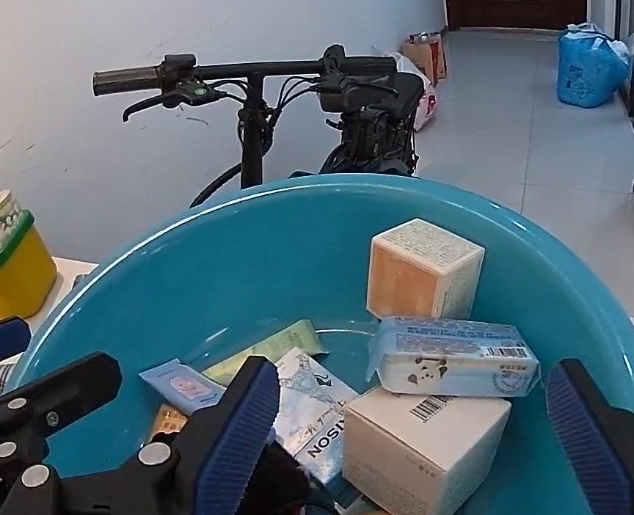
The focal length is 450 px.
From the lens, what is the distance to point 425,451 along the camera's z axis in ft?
0.558

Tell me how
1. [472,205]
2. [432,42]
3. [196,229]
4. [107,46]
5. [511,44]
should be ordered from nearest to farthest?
[472,205]
[196,229]
[107,46]
[432,42]
[511,44]

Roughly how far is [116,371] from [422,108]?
6.807 ft

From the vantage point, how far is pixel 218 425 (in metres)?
0.089

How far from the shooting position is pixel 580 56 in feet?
6.012

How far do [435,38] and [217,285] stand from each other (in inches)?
102.24

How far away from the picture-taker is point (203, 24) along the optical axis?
1.079 metres

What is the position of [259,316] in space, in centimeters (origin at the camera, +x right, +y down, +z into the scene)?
(-4.2, 4.2, 32.5)

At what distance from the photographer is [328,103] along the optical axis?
0.941m

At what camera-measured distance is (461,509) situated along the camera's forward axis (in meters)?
0.200

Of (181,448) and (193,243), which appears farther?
(193,243)

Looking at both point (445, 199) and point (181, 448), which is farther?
point (445, 199)

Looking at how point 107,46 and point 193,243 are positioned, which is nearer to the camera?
point 193,243

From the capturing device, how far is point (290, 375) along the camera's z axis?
0.914 feet

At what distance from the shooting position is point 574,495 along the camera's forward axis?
0.141 metres

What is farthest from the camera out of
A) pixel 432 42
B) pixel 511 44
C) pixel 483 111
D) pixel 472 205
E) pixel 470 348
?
pixel 511 44

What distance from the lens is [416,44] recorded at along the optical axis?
2.364 metres

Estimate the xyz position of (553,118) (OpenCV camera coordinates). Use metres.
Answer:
(1.146, -0.696, 1.934)

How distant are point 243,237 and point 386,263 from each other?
113 mm

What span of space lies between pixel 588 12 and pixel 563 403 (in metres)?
3.846

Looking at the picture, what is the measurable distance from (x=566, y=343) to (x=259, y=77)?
1.922 feet

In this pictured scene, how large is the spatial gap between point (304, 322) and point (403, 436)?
0.151 meters

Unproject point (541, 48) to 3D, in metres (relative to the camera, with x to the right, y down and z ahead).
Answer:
(1.583, -1.552, 2.746)
